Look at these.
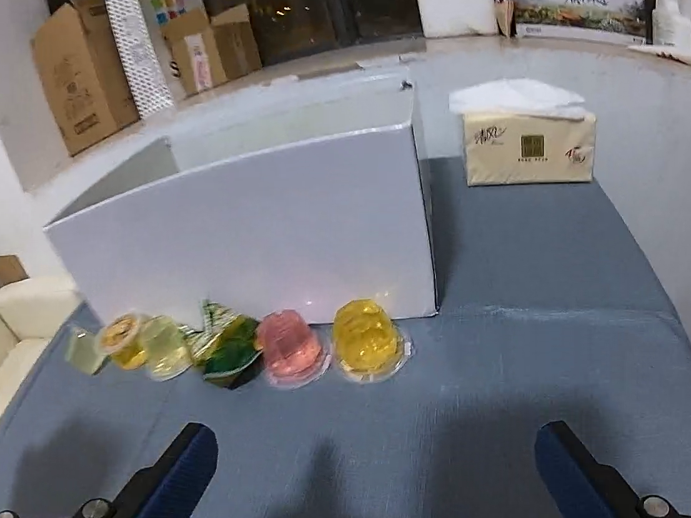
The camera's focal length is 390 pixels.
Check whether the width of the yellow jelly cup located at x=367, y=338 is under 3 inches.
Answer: yes
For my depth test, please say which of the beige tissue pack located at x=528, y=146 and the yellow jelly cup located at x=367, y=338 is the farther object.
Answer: The beige tissue pack, by depth.
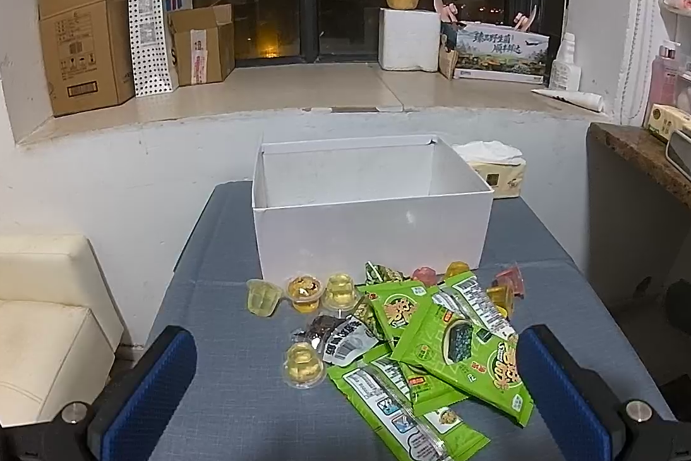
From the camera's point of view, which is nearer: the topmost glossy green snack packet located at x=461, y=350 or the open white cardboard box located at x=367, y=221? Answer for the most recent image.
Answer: The topmost glossy green snack packet, I think.
